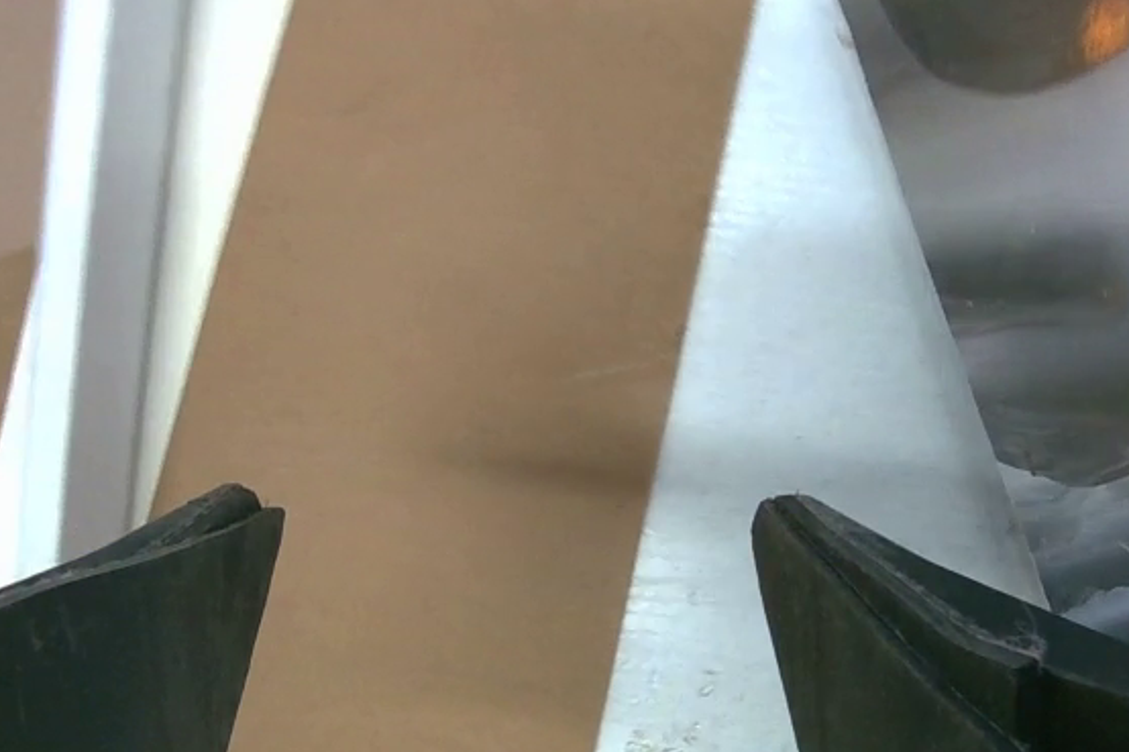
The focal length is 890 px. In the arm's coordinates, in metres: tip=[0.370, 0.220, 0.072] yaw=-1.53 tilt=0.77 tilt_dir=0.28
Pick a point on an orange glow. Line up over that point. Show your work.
Orange glow: at (1115, 11)
Where the gripper would land: (577, 438)
Error right in the picture: about 0.110 m
Error up in the picture: about 0.092 m
Picture right, in the arm's axes = (cos(yaw), sin(yaw)) = (cos(-1.53), sin(-1.53)) = (0.041, -0.999)
Picture up, in the arm's axes = (-sin(yaw), cos(yaw)) = (0.999, 0.041)
Move = error right * picture right + error up * picture up = 0.110 * (0.041, -0.999) + 0.092 * (0.999, 0.041) = (0.096, -0.106) m
Goal = tip + move = (0.370, 0.220) + (0.096, -0.106) = (0.466, 0.114) m
Distance to move = sqrt(0.096^2 + (-0.106)^2) = 0.143 m
Lined up before moving (within 0.02 m)? 0.143 >= 0.02, so no
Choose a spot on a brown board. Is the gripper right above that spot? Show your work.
Brown board: at (431, 384)
Where the gripper would land: (577, 438)
Error right in the picture: about -0.037 m
Error up in the picture: about 0.012 m
Picture right, in the arm's axes = (cos(yaw), sin(yaw)) = (cos(-1.53), sin(-1.53)) = (0.041, -0.999)
Picture up, in the arm's axes = (-sin(yaw), cos(yaw)) = (0.999, 0.041)
Move = error right * picture right + error up * picture up = -0.037 * (0.041, -0.999) + 0.012 * (0.999, 0.041) = (0.010, 0.037) m
Goal = tip + move = (0.370, 0.220) + (0.010, 0.037) = (0.380, 0.257) m
Distance to move = sqrt(0.010^2 + 0.037^2) = 0.038 m
Lined up (within 0.02 m)? 0.038 >= 0.02, so no
